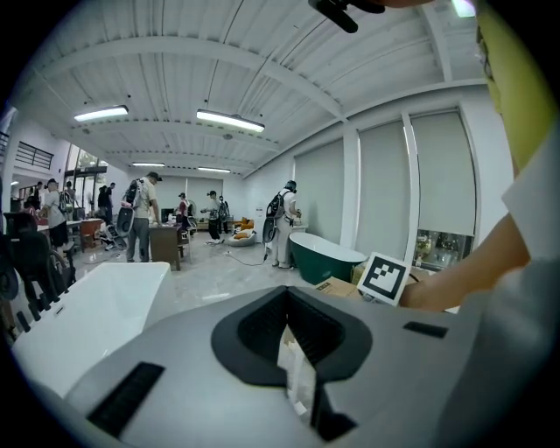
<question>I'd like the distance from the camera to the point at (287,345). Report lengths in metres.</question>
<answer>Around 0.873 m</answer>
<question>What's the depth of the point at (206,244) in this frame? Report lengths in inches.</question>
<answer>Around 138.4 in</answer>
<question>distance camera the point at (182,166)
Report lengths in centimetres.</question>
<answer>Around 396.2 cm</answer>
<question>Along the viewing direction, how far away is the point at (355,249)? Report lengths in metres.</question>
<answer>Around 2.029 m</answer>
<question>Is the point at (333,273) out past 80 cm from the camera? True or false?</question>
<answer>True</answer>
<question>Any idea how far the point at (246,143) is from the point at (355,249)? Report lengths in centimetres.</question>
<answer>Around 329.2 cm</answer>
